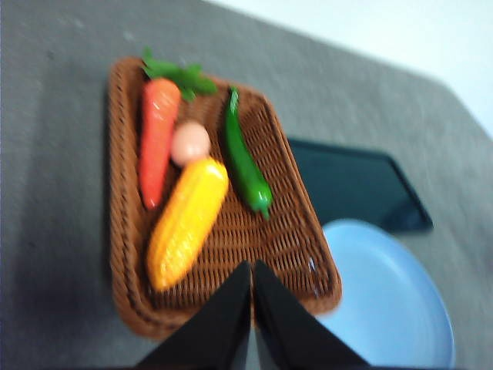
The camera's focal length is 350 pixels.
### pointing at the plate at (390, 316): required horizontal and vertical move
(A) 161 millimeters left, 217 millimeters down
(B) 161 millimeters right, 217 millimeters down
(C) 161 millimeters right, 217 millimeters up
(D) 161 millimeters left, 217 millimeters up
(B) 161 millimeters right, 217 millimeters down

### What's the distance from the claw tips to the red-orange carrot at (162, 92)?
(A) 185 millimeters
(B) 286 millimeters
(C) 682 millimeters
(D) 441 millimeters
(B) 286 millimeters

### Operator check: the corn left or right of TCP?
(A) right
(B) left
(B) left

### What's the lateral misalignment of the green pepper at (250, 184) relative to the jaws, in millimetres?
3 millimeters left

### How far is it, along the gripper's heading, from the fingertips to the plate at (390, 316)?
(A) 381 millimeters
(B) 227 millimeters
(C) 135 millimeters
(B) 227 millimeters

### Project the fingertip-to-green pepper at (250, 184) vector onto the approach axis: how long is it?
(A) 126 millimeters
(B) 64 millimeters
(C) 250 millimeters
(C) 250 millimeters

